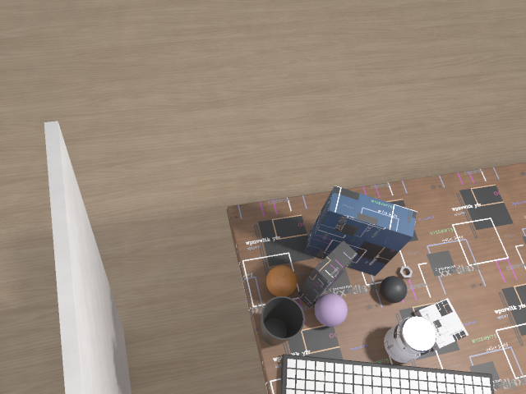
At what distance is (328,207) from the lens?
104.2 cm

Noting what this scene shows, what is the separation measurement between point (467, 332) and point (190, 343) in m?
1.125

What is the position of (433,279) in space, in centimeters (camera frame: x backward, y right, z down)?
(-123.2, 37.6, 18.2)

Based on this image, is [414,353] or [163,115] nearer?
[414,353]

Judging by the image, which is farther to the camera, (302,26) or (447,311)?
(302,26)

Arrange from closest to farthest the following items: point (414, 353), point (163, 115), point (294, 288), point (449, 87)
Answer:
point (414, 353) → point (294, 288) → point (163, 115) → point (449, 87)

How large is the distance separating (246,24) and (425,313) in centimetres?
198.1

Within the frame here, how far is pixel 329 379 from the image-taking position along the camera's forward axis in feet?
3.555

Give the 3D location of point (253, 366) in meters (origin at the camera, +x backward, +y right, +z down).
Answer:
(-2.010, -0.034, 0.611)

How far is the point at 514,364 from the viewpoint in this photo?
1.169 meters

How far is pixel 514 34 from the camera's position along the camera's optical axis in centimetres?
300.1

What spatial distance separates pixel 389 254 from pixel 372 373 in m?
0.237

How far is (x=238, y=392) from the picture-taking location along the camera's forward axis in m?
1.961

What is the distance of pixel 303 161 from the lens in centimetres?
244.1

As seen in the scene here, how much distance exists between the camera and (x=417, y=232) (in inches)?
50.41

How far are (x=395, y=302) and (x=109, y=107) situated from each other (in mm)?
1685

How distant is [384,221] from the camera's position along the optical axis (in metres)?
1.030
